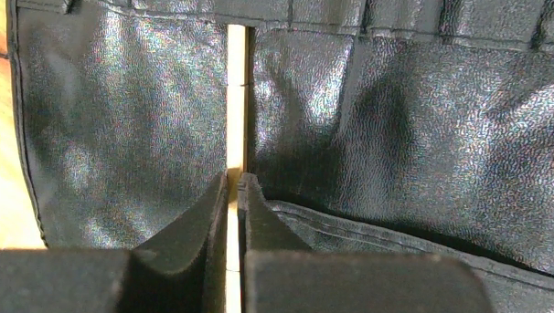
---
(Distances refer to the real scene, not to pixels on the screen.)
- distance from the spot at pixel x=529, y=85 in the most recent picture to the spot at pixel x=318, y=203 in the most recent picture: 74 mm
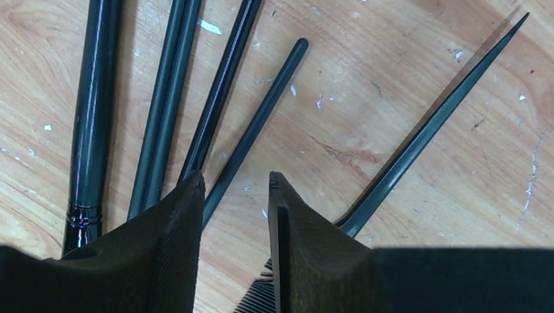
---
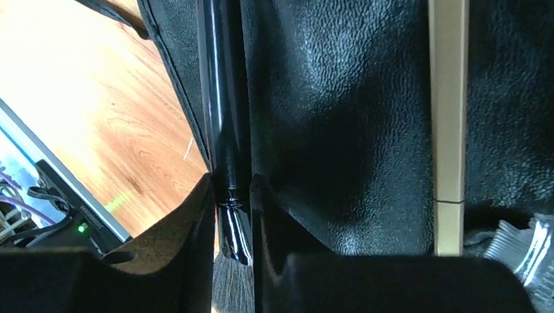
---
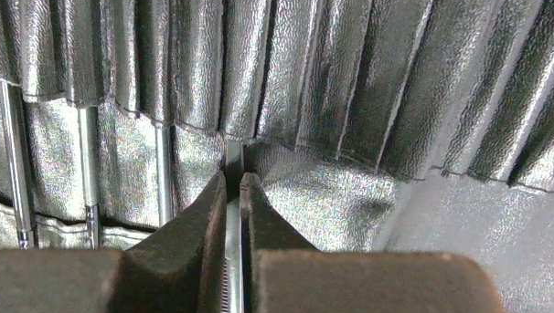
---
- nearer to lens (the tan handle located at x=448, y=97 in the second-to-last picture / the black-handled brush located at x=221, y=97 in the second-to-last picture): the tan handle
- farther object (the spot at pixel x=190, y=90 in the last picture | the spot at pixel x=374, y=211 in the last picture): the spot at pixel x=374, y=211 in the last picture
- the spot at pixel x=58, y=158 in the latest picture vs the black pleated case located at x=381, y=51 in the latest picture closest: the black pleated case located at x=381, y=51 in the latest picture
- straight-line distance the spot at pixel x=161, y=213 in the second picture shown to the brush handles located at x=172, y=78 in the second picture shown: 61 mm
